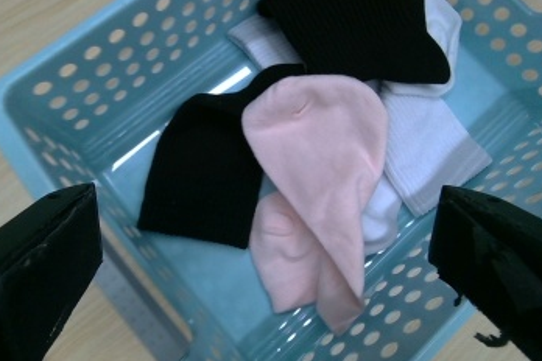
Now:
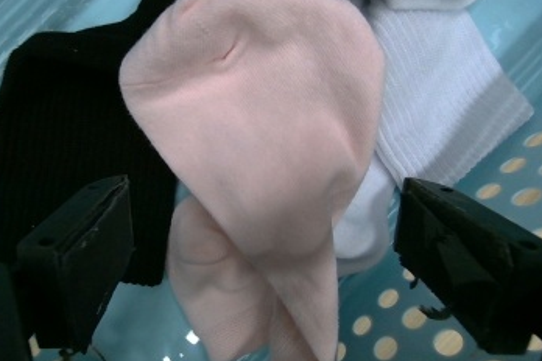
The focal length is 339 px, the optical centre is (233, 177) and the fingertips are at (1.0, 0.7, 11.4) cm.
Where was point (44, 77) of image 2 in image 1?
[197, 116]
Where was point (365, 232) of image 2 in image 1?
[381, 225]
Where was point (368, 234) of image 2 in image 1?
[383, 226]
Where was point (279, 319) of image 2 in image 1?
[326, 270]
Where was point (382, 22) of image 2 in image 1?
[388, 101]
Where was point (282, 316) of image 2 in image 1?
[329, 267]
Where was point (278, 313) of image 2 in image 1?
[325, 266]
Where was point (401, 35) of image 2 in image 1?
[400, 108]
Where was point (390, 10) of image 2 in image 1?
[392, 94]
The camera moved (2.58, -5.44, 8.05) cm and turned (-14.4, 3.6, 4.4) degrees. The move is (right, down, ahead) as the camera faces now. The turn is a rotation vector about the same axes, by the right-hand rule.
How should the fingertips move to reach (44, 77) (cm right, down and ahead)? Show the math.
Same point in image 1: (197, 116)
Lens distortion: small
Without the rotation = (197, 116) rotated by (14.4, -3.6, -4.4) degrees = (163, 25)
Shift in x = 163 − 44 = 119 px
Pixels from centre = 163 − 233 = -70 px
Depth = (focal length × move right − pixels from centre × move ahead) / shift = (339 × 2.58 − (-70) × 8.05) / 119 = (874.62 − (-563.5)) / 119 = 1438.12 / 119 = 12.1 cm
Right of the camera = (x − centre x) × depth / focal length = (44 − 233) × 12.1 / 339 = -6.7 cm
Down from the camera = (y − centre y) × depth / focal length = (77 − 177) × 12.1 / 339 = -3.6 cm
From the fingertips = (right, down, depth) − fingertips = (-6.7, -3.6, 12.1) − (1.0, 0.7, 11.4) = (-7.7, -4.3, 0.7) cm
Would the fingertips close on that exact spot? no
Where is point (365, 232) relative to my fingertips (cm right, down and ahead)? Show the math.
Same point in image 1: (381, 225)
Lens distortion: small
Without the rotation = (381, 225) rotated by (14.4, -3.6, -4.4) degrees = (356, 129)
Shift in y = 129 − 232 = -103 px
Pixels from centre = 129 − 177 = -48 px
Depth = (focal length × move down − pixels from centre × move ahead) / shift = (339 × (-5.44) − (-48) × 8.05) / (-103) = (-1844.16 − (-386.4)) / (-103) = -1457.76 / (-103) = 14.2 cm
Right of the camera = (x − centre x) × depth / focal length = (365 − 233) × 14.2 / 339 = 5.5 cm
Down from the camera = (y − centre y) × depth / focal length = (232 − 177) × 14.2 / 339 = 2.3 cm
From the fingertips = (right, down, depth) − fingertips = (5.5, 2.3, 14.2) − (1.0, 0.7, 11.4) = (4.5, 1.6, 2.8) cm
Would the fingertips close on that exact spot? no
